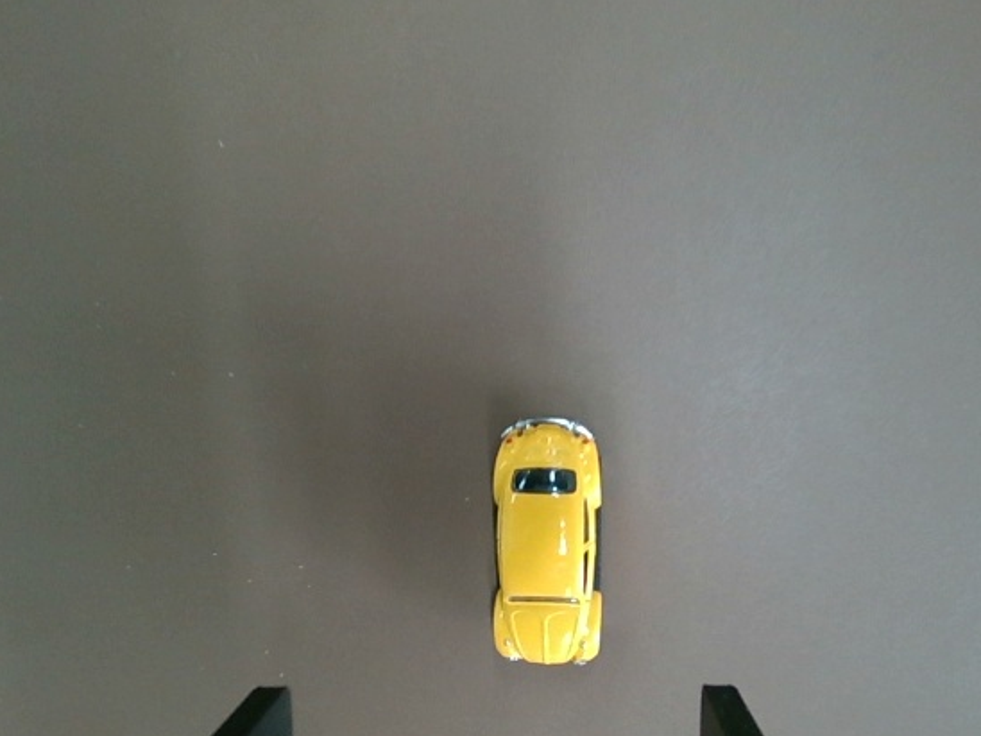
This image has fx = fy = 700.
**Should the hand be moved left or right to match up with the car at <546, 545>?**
right

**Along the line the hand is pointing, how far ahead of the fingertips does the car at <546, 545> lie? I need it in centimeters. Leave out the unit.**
11.2

